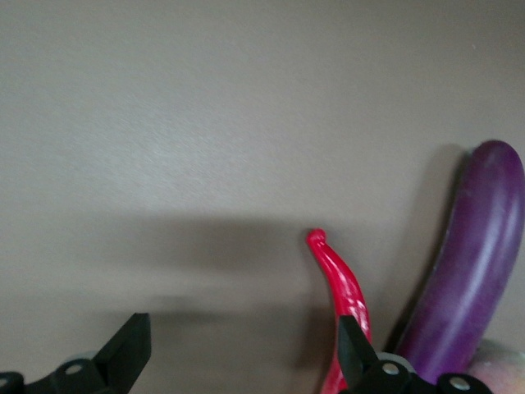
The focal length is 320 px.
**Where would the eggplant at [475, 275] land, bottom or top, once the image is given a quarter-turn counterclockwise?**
top

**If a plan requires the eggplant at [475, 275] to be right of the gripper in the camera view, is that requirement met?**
yes

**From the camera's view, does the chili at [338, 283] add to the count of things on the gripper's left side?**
no

